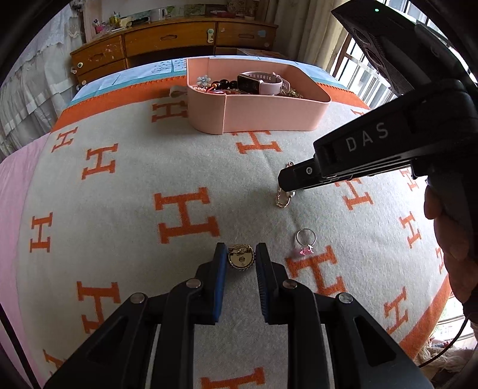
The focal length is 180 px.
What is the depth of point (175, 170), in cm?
15.8
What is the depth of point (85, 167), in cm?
14.9
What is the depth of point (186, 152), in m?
0.170
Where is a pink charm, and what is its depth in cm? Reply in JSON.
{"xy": [306, 241], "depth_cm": 14.0}
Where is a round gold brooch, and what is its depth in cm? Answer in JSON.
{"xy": [241, 259], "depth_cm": 12.6}
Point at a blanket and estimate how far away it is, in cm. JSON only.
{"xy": [119, 191], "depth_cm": 14.2}
